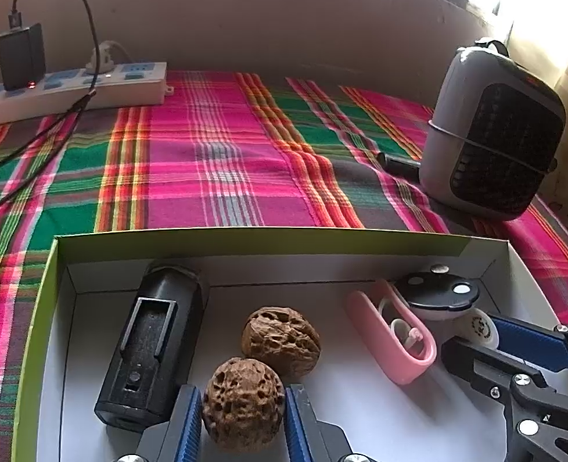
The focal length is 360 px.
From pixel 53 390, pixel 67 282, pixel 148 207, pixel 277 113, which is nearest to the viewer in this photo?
pixel 53 390

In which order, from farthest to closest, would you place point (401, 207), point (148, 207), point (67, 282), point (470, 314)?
point (401, 207) → point (148, 207) → point (470, 314) → point (67, 282)

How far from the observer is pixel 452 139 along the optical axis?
235mm

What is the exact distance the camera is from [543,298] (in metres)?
0.160

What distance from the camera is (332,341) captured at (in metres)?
0.151

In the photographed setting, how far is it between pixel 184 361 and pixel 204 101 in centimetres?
28.4

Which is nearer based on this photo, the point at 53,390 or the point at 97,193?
the point at 53,390

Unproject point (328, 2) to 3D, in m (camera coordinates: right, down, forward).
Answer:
(0.073, -0.336, 0.442)

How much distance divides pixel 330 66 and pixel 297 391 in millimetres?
506

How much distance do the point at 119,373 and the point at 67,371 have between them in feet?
0.111

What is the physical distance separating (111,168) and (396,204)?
201mm

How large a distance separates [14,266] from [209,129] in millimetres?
187

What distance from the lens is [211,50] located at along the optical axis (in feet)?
1.462

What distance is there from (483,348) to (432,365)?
0.028 metres

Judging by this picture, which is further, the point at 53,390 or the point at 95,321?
the point at 95,321

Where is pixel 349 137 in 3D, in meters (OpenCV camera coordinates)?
(0.063, -0.090, 0.330)

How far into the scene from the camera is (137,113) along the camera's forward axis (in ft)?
0.961

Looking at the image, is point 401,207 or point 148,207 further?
point 401,207

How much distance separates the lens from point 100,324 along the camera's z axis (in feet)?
0.432

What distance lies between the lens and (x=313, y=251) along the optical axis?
15.9 centimetres

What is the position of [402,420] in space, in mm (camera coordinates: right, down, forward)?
(52, 76, 129)

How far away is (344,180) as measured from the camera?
0.259 meters

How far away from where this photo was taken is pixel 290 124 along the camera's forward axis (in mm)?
326
